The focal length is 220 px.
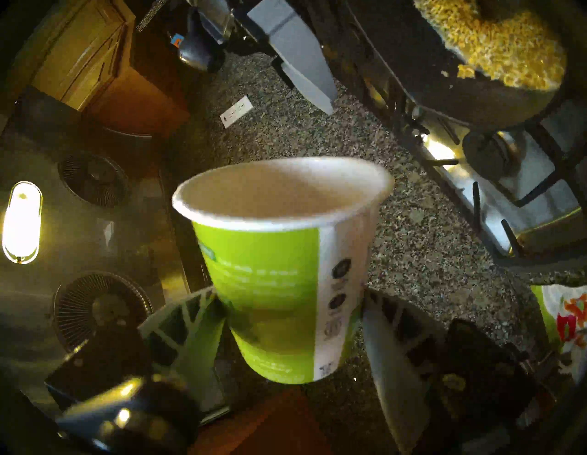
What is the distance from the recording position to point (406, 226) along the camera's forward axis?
0.43 metres

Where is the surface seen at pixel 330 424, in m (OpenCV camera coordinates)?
(0.076, 0.396, 0.394)

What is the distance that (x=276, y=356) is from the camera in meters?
0.09

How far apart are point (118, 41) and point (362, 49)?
1025mm

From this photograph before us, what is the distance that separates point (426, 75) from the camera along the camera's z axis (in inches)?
5.06

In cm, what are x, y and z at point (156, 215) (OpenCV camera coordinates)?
(-41.3, -3.8, 64.0)

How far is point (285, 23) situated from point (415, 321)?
0.18 metres

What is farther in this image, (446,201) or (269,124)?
(269,124)

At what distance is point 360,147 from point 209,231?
513 mm

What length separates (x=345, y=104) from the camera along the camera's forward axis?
0.55 meters

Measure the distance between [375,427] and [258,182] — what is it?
50.8cm

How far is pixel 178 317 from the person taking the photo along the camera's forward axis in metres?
0.08

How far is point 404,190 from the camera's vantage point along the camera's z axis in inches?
17.74

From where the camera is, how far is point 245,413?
0.40m

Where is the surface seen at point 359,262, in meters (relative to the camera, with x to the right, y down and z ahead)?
(0.023, 0.012, 0.076)

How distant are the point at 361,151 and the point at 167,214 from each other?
599 mm

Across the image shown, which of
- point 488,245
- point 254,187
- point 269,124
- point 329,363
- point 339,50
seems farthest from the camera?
point 269,124

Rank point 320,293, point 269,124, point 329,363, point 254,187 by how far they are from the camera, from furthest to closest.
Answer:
1. point 269,124
2. point 254,187
3. point 329,363
4. point 320,293

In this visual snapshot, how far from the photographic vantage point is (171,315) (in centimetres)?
7.9

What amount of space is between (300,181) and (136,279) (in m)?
0.55

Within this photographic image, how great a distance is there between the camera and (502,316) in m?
0.33

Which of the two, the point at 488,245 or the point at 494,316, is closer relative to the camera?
the point at 488,245

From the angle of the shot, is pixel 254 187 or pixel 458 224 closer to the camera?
pixel 254 187
